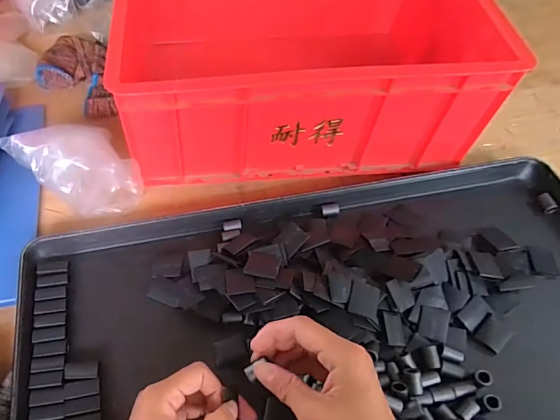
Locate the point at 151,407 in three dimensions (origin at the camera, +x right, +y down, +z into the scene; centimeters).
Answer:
(-9.5, 14.5, 29.4)

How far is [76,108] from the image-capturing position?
1.963 ft

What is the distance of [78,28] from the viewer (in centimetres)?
72.2

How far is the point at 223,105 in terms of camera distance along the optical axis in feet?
1.43

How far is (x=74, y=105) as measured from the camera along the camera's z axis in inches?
23.65

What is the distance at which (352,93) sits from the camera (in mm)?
458

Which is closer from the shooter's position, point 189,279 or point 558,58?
point 189,279

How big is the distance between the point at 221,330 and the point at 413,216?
0.26m

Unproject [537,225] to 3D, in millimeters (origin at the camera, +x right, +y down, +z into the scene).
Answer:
(275, 22, 531)

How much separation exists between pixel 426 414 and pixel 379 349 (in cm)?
6.3

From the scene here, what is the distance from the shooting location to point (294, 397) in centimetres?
30.5

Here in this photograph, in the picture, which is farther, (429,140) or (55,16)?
(55,16)

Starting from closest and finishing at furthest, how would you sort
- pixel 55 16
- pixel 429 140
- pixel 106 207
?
1. pixel 106 207
2. pixel 429 140
3. pixel 55 16

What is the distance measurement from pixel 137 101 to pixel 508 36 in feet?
1.19

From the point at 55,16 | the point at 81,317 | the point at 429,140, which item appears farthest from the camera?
the point at 55,16

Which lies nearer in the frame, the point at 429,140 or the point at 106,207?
the point at 106,207

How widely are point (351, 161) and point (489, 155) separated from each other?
0.595ft

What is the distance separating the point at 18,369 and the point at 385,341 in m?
0.34

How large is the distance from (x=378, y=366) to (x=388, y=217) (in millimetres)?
182

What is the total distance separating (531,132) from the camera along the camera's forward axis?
24.80 inches

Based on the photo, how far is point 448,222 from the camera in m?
0.52

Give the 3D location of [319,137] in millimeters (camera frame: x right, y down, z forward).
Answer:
(37, -77, 500)

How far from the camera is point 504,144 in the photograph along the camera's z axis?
61.2 centimetres
